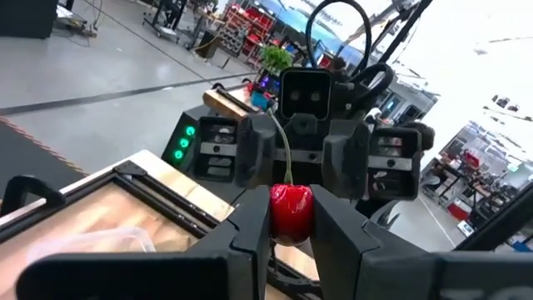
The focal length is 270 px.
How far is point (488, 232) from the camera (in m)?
0.501
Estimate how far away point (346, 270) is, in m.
0.064
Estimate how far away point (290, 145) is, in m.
0.222
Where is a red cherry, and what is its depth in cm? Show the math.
Pixel: (291, 197)
Opposite edges: (291, 185), (291, 245)
Size in pixels = 245 − 185 = 60 px
Physical size ≈ 2.2 cm
Depth = focal length × physical size ÷ size in pixels = 270 × 2.2 ÷ 60 = 9.9 cm
